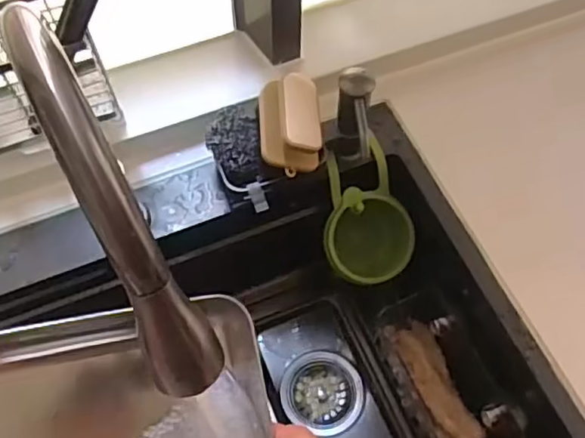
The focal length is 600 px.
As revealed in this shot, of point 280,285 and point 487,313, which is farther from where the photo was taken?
point 280,285

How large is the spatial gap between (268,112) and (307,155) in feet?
0.197

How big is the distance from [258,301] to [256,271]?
0.213ft

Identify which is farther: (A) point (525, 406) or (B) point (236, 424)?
(A) point (525, 406)

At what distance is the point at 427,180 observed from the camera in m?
0.668

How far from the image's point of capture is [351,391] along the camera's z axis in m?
0.801

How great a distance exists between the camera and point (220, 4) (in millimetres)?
756

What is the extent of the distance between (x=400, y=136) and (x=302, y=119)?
164mm

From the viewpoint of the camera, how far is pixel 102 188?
309 millimetres

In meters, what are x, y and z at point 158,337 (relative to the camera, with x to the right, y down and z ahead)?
(-0.084, 0.074, 0.374)

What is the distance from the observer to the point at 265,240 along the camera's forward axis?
2.867ft

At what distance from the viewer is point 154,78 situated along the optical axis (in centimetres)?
73.2

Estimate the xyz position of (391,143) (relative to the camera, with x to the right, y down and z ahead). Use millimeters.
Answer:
(118, -90, 709)

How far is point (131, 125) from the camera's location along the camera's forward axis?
0.662 metres

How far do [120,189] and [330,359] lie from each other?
1.860 feet

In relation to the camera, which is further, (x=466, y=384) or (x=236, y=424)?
(x=466, y=384)

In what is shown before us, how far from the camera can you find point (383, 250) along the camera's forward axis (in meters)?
0.735

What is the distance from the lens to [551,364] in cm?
58.3

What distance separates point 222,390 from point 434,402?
0.263m

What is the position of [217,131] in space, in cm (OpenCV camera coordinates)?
(-7.9, -9.3, 63.2)

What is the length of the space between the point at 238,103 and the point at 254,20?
0.112 metres

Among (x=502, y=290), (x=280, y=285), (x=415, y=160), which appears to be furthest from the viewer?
(x=280, y=285)

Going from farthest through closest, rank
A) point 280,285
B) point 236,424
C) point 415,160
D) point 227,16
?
point 280,285
point 227,16
point 415,160
point 236,424
